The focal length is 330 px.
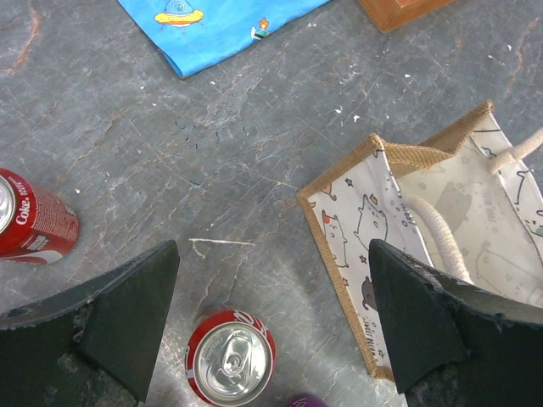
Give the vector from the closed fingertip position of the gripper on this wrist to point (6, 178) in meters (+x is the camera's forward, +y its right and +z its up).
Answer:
(0.071, -0.179, 0.036)

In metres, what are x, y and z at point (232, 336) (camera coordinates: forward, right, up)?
(0.226, -0.030, -0.091)

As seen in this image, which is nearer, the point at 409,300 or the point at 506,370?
the point at 506,370

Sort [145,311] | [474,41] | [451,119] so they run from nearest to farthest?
[145,311], [451,119], [474,41]

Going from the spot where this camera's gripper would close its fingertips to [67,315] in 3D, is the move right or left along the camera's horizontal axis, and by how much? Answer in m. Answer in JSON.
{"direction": "left", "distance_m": 0.044}

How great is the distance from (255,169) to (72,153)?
0.19 m

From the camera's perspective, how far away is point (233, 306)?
33.8 cm

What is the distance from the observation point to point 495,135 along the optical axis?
27.5 cm

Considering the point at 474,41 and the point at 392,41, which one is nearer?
the point at 392,41

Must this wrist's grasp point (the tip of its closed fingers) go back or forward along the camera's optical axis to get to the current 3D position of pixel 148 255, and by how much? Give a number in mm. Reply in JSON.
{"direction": "back", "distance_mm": 26}

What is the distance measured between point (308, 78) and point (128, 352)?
1.277ft

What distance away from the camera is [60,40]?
1.186 ft

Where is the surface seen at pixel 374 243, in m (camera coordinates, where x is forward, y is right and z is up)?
(0.141, 0.042, -0.017)

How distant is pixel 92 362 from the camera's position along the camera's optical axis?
0.08 metres

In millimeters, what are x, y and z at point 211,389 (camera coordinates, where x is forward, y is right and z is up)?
(217, -43, -123)

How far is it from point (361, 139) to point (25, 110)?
1.225 feet

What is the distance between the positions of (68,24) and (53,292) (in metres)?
0.29

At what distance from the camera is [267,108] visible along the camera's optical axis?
0.40 meters

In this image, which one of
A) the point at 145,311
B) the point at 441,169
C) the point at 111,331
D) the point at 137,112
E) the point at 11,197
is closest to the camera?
the point at 111,331

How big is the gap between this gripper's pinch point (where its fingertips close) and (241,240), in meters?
0.21

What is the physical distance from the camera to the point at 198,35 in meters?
0.39

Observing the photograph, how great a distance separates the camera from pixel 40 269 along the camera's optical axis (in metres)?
0.31

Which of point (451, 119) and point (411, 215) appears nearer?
point (411, 215)

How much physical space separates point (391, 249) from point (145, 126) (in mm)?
316

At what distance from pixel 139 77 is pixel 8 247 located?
23.0 cm

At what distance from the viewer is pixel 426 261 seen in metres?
0.23

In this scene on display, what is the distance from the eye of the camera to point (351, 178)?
0.28 metres
